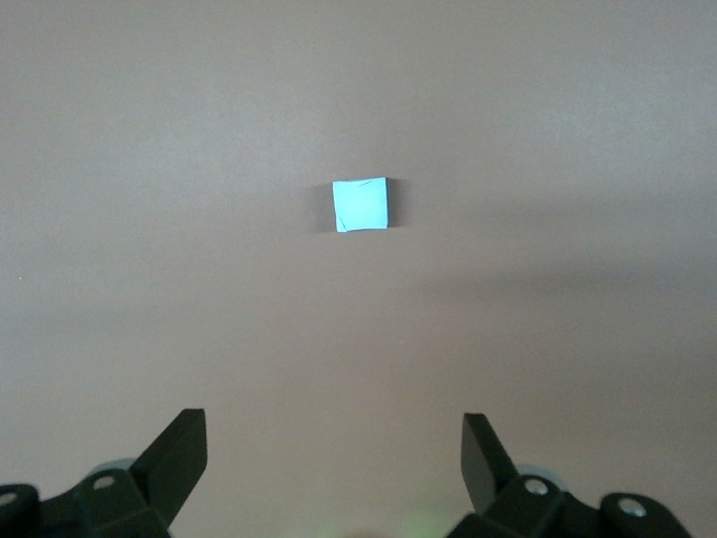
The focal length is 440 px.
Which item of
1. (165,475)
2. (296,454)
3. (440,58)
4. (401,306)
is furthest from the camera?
(296,454)

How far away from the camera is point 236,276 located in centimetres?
59.0

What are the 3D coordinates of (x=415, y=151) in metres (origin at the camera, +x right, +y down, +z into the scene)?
(0.066, -0.152, 0.542)

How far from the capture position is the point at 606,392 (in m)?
0.59

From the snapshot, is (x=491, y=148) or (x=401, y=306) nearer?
(x=491, y=148)

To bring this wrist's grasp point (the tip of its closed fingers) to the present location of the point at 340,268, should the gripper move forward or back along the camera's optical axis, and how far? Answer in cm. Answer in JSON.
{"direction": "forward", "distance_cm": 41.5}

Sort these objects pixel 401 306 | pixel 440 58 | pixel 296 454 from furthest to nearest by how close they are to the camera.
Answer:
1. pixel 296 454
2. pixel 401 306
3. pixel 440 58

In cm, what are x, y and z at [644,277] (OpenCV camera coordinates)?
(36.6, 0.5, 55.7)

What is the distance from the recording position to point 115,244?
0.59m

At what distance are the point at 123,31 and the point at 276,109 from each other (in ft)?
0.69

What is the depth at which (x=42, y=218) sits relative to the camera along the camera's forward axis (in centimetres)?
58.9

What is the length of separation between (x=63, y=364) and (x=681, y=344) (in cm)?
86.9

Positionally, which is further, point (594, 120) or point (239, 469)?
point (239, 469)

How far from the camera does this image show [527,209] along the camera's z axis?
54.8 centimetres

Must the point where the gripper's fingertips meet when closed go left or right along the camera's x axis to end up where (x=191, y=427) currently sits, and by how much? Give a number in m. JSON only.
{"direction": "left", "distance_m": 0.044}

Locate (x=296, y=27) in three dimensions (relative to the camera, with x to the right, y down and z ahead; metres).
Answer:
(-0.079, -0.296, 0.519)

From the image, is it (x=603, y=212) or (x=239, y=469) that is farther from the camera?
(x=239, y=469)

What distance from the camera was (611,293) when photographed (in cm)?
56.4

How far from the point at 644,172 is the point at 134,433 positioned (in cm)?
79.3

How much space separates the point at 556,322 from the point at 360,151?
1.121 feet

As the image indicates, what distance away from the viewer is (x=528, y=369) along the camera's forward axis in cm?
59.3

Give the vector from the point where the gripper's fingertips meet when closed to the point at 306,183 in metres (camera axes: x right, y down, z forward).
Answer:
(-0.061, -0.179, 0.394)

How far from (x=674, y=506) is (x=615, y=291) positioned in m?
0.34

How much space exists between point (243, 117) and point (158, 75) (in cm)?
11.8

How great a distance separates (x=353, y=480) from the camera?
2.123ft

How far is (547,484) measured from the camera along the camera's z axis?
10.4 centimetres

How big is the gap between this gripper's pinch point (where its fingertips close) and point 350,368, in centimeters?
45.0
